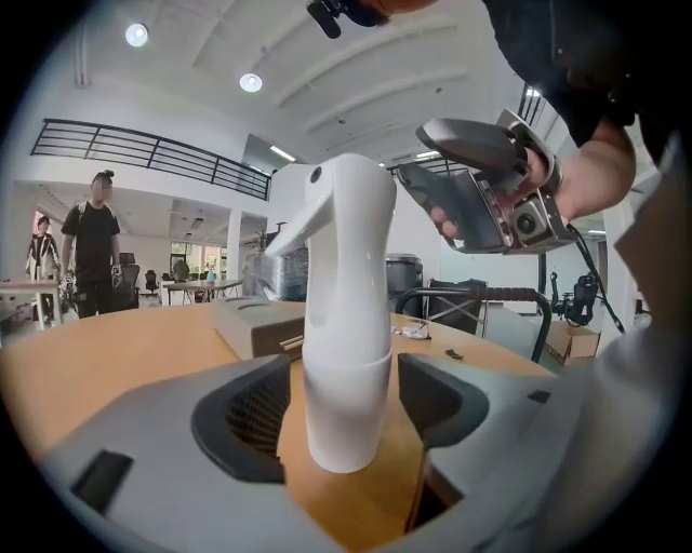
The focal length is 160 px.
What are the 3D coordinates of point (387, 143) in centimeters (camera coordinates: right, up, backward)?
(197.9, 608.1, -639.1)

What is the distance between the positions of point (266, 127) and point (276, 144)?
2.500ft

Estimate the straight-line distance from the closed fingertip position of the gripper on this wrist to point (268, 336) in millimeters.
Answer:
200

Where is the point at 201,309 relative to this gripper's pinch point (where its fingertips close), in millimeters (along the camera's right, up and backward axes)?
(-641, -114, -460)

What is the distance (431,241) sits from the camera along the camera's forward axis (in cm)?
255.8

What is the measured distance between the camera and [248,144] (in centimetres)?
504.5

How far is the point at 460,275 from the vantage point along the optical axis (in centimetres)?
485.6

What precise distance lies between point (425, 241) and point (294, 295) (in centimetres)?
229.1

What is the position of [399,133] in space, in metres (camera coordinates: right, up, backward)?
(2.364, 6.089, -5.689)

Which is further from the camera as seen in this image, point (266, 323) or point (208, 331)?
point (208, 331)

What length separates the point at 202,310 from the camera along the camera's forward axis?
0.556 m

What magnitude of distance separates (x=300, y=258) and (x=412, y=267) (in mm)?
1258

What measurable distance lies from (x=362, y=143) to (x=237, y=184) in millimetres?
5922

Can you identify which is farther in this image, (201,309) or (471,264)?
(471,264)

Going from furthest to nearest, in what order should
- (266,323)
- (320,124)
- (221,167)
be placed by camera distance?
(320,124), (221,167), (266,323)

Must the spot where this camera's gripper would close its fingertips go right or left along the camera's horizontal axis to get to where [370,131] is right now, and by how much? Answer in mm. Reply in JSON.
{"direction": "right", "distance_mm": 1072}

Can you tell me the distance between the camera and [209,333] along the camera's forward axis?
0.355 metres

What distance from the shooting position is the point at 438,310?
5.339 ft

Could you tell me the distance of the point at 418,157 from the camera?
22.121 feet

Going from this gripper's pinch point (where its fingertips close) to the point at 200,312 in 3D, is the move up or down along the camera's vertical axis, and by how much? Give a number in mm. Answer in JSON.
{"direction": "down", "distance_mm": 113}

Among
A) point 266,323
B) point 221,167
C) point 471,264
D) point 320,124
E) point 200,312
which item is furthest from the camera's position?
point 320,124

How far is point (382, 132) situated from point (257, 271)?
7.875m

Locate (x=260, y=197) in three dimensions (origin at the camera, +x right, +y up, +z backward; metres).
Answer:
(-3.028, 2.647, -5.095)

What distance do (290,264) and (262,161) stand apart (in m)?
7.886

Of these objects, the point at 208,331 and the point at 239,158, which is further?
the point at 239,158

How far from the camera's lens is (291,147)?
5.661 meters

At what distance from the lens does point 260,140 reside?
16.851 feet
